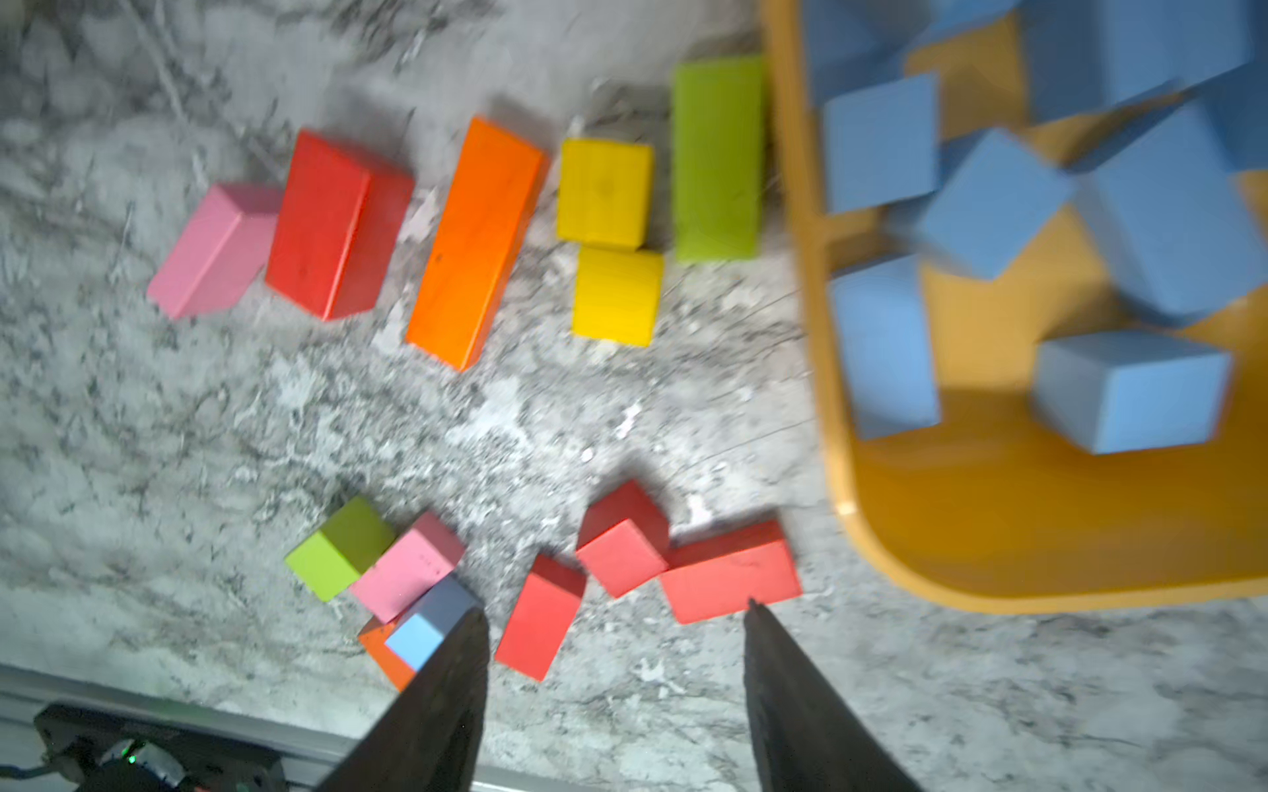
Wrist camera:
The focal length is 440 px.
If a flashlight at the blue block at 1129,389 were aimed straight at the small yellow cube at 605,177, which way across the photo would its beam point, right or left?

left

Sweeping your gaze up the frame from its lower edge, which would you notice first, the blue block at 1129,389 or the blue brick at 971,226?

the blue block

To push the blue brick at 971,226 aside, should the gripper travel along the right or left part of the frame?

right

If the frame stays fixed, which way must the picture move to put the blue block at 1129,389 in the centre, right or left?

left

